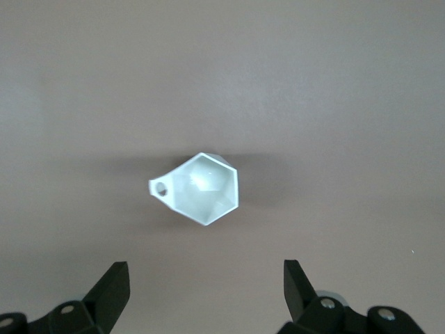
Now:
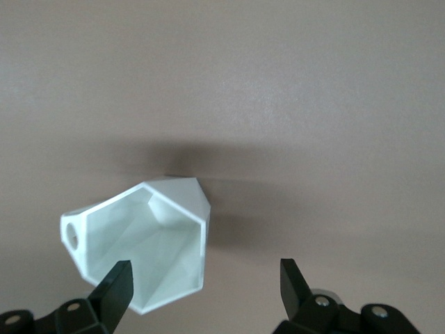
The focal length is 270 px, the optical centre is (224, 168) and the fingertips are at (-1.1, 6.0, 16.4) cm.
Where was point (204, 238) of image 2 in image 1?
[236, 179]
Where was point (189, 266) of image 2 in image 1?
[229, 195]
